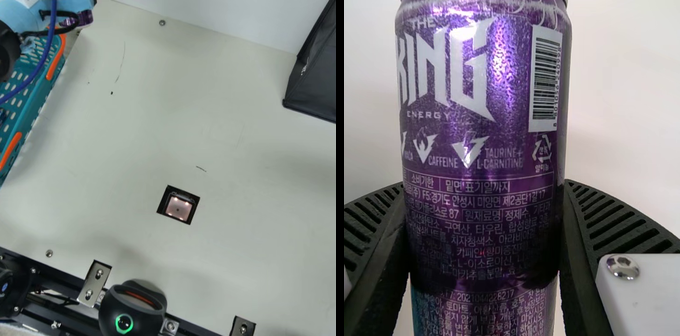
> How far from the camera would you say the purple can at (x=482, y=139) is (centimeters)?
7.7
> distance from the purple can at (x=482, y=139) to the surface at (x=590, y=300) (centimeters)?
4.9
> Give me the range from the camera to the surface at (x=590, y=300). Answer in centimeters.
6.7
